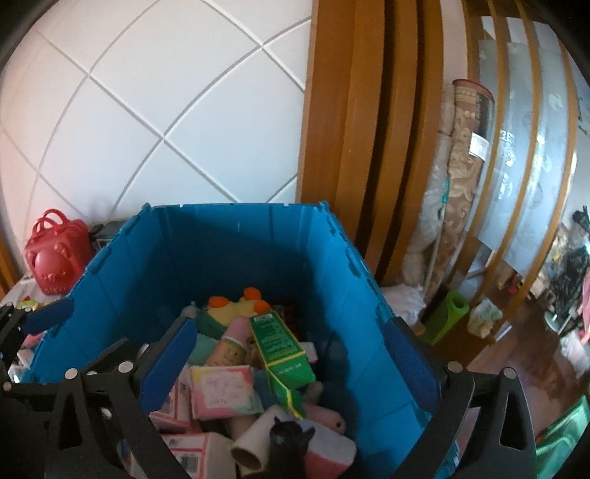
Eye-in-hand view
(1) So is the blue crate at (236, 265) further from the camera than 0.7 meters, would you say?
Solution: No.
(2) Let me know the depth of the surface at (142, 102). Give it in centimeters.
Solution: Approx. 47.0 centimeters.
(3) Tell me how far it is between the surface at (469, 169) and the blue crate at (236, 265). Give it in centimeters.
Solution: Approx. 92.4 centimeters.
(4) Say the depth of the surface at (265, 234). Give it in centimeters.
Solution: Approx. 49.3 centimeters.
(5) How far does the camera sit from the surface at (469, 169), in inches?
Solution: Approx. 25.9 inches.
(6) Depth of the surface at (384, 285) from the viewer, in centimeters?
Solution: Approx. 93.9 centimeters.
